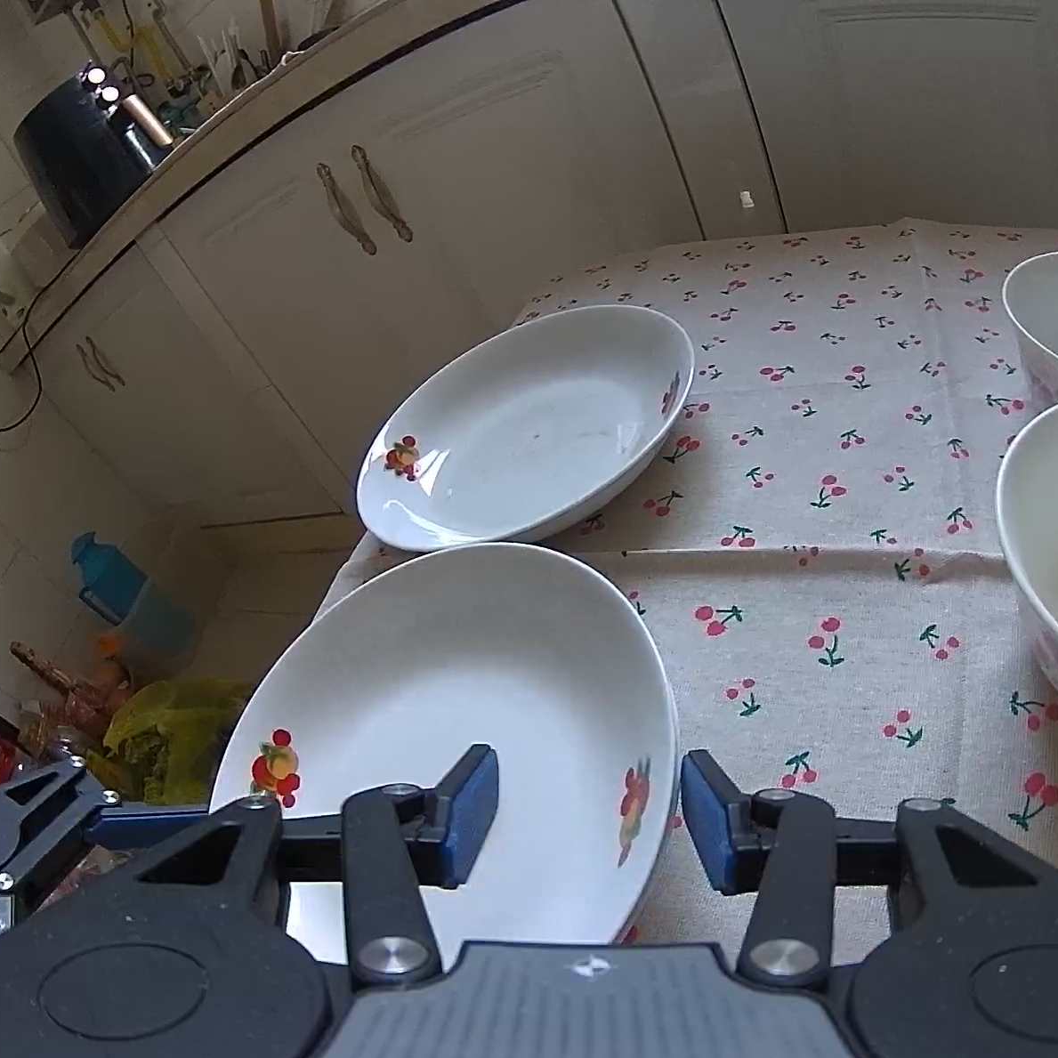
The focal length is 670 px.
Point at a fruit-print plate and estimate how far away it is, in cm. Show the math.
Location: (541, 424)
Endpoints: (365, 525), (691, 341)
Size in the image = √((691 - 365)² + (525 - 341)²) = 374 px
Real size ≈ 17.8 cm
Distance = focal length · real size / size in the image = 670 · 17.8 / 374 = 31.9 cm
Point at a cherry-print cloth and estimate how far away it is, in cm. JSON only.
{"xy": [808, 560], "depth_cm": 23.0}
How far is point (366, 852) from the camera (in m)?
0.08
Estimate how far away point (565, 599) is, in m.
0.19
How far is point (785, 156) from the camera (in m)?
0.50
